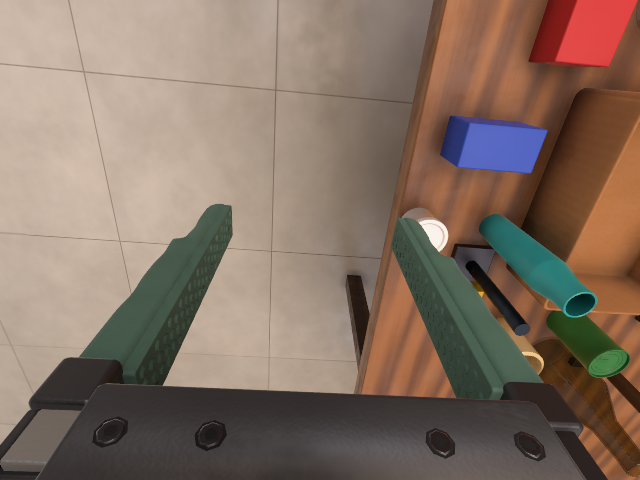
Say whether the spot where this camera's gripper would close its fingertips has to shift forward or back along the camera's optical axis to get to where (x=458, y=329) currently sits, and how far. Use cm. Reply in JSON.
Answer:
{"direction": "back", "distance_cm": 7.2}

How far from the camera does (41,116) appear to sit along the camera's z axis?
3.623 feet

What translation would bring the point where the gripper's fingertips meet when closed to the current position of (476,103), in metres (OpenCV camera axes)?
(0.195, -0.160, 0.241)

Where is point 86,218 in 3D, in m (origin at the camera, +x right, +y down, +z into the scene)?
(-0.892, -0.082, 1.276)

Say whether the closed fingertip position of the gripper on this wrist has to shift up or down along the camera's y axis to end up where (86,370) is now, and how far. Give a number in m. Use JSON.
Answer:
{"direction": "down", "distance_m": 0.034}

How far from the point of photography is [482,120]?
15.47 inches

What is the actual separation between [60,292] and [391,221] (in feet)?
5.08

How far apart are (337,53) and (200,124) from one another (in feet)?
1.65

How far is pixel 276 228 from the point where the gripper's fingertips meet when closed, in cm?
115.7

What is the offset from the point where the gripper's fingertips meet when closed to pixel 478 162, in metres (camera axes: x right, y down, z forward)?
(0.184, -0.082, 0.214)

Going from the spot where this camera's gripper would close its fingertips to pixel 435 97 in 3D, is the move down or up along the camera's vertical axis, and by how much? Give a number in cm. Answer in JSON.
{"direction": "up", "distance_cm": 16.6}

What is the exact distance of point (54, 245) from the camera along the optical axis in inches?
52.25

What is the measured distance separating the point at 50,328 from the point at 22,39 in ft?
3.88

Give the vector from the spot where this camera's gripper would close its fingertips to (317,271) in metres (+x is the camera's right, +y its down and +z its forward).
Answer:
(-0.008, 0.140, 1.242)

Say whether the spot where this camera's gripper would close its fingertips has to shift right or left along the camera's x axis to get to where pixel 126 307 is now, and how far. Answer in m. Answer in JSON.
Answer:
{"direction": "left", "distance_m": 0.050}

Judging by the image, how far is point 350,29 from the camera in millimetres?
1008

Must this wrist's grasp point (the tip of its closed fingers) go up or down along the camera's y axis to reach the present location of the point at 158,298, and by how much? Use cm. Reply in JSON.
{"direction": "down", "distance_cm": 2.3}

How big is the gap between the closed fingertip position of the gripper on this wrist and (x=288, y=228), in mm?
1152

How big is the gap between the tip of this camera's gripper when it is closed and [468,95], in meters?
0.34

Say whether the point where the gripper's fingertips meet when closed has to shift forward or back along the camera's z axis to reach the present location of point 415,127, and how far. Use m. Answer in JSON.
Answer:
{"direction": "forward", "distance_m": 0.265}
